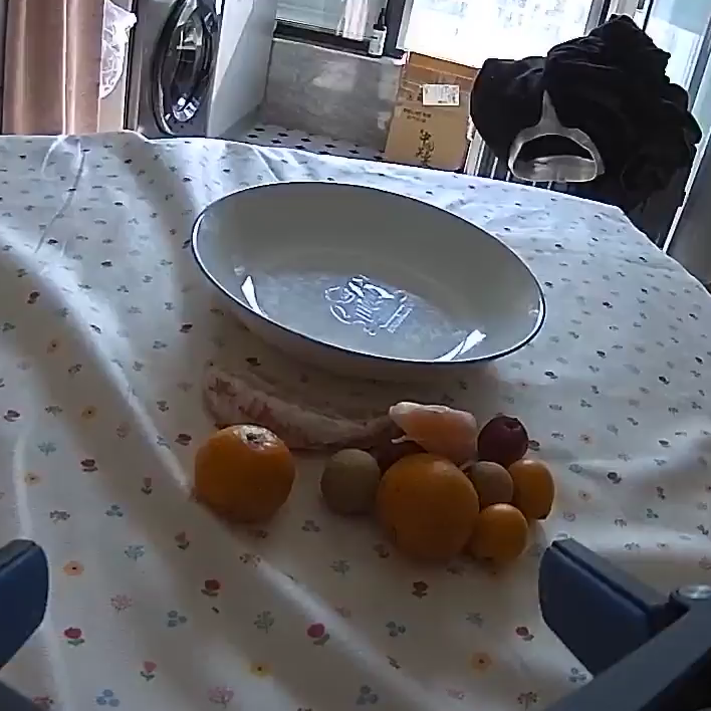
A tight bounding box around the banana must grow to also include the dark red fruit at x=503, y=440. Which side edge has to be pushed outward, the right or left one?
right
From the camera's own point of view, is the mandarin at x=245, y=472 toward its right or left?
left
Shove the banana away from the dark red fruit at x=503, y=440: does it go right or left in this picture?
left
If x were measured rightward from the left edge, which of the mandarin at x=245, y=472 and the image centre would have the higher x, the object or the centre?
the centre
